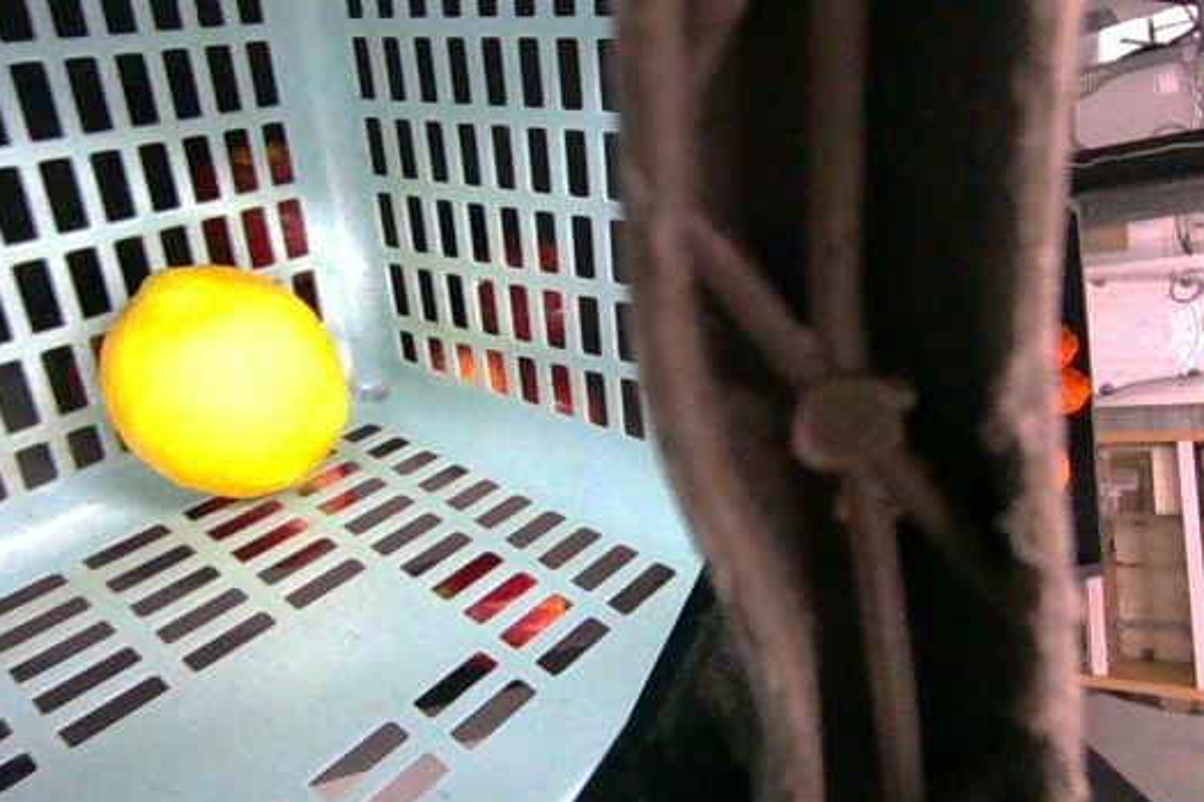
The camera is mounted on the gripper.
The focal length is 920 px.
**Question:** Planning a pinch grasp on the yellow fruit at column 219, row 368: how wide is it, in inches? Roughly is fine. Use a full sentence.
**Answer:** For the yellow fruit at column 219, row 368, the width is 3 inches.

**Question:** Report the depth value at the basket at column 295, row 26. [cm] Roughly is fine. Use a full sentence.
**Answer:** The basket at column 295, row 26 lies at roughly 31 centimetres from the camera.

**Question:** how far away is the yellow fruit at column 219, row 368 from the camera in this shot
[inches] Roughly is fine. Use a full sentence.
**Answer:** The estimated depth of the yellow fruit at column 219, row 368 from the camera is 11 inches.

